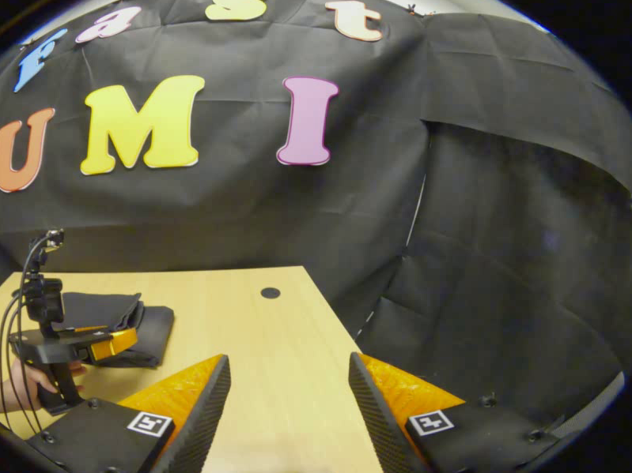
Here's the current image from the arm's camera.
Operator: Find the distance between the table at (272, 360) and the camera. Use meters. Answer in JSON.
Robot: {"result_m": 0.432}
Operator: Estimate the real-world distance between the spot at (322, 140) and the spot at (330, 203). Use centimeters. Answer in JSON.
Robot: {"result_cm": 22.8}
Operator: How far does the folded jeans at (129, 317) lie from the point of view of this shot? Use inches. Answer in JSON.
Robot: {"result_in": 16.7}
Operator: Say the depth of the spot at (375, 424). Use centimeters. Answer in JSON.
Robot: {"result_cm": 8.1}
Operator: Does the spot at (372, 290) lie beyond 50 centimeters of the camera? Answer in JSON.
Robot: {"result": true}
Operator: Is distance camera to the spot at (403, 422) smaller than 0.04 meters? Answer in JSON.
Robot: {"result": false}
